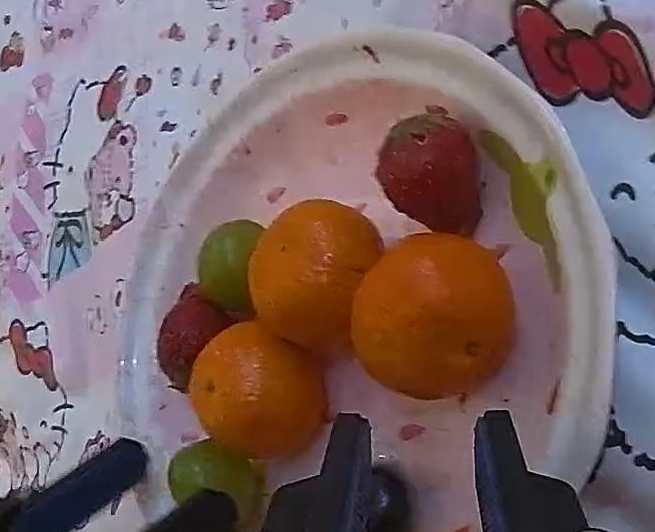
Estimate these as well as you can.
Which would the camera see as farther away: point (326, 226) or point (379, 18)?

point (379, 18)

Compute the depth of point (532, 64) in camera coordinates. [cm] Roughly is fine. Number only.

16

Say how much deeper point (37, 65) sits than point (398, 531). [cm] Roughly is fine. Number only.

23

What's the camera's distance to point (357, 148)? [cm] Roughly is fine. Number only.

21

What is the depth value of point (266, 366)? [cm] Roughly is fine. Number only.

18

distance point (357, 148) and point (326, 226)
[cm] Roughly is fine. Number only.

5

